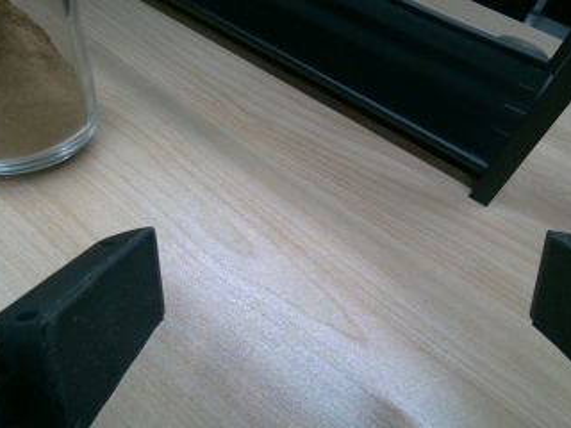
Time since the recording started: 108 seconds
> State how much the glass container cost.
The photo can't show what the glass container cost, so I can't tell.
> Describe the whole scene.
A light wood-grain surface fills most of the view, with two dark gripper fingers at the left and right edges. A clear glass container holding a brown substance stands at the upper left. A black structure with a raised edge and a slanted post runs across the upper right.
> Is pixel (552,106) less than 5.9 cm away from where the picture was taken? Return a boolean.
False
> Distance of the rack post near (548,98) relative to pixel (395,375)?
They're about 11.7 cm apart.
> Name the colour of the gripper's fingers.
The gripper's fingers are black.
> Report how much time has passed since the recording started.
108 seconds have passed since the recording started.
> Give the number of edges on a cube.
12 edges
